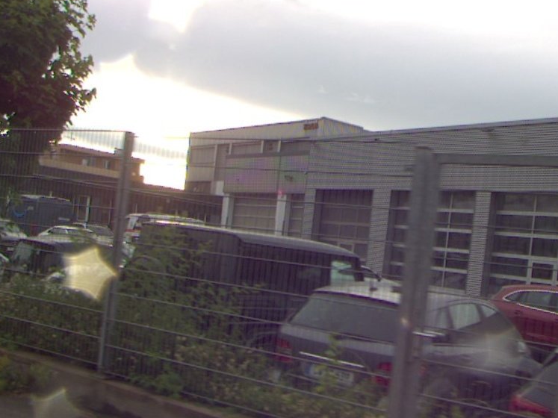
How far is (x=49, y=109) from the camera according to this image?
1109cm

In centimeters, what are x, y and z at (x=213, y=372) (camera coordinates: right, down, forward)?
(-51, 124, 575)

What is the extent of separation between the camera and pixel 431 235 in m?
4.36

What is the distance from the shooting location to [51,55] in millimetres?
11373

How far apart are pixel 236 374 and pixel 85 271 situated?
183 centimetres

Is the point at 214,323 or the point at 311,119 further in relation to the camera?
the point at 311,119

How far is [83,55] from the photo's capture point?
11.9 metres

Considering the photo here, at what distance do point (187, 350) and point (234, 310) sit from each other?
531mm

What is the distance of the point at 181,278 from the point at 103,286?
2.15 feet

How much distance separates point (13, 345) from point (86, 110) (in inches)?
216

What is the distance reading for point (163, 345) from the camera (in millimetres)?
5764

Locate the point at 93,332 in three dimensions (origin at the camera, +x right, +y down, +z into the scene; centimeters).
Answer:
(-152, 98, 609)

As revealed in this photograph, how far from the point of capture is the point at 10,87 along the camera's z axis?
1071 centimetres

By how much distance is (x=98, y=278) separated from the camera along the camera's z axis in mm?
6288

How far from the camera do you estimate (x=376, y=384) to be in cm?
547

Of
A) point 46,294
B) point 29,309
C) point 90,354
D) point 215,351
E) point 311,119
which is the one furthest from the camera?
point 311,119

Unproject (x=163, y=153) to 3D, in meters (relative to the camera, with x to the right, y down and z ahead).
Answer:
(-0.86, -0.40, 5.66)

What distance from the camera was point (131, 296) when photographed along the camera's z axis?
605 centimetres

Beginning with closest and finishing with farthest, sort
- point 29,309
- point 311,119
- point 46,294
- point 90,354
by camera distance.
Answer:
point 90,354, point 29,309, point 46,294, point 311,119

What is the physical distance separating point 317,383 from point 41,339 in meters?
2.49

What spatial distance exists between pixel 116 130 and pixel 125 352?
5.62 feet

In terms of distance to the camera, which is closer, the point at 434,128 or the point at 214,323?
the point at 214,323

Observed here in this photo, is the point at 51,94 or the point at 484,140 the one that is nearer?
the point at 51,94
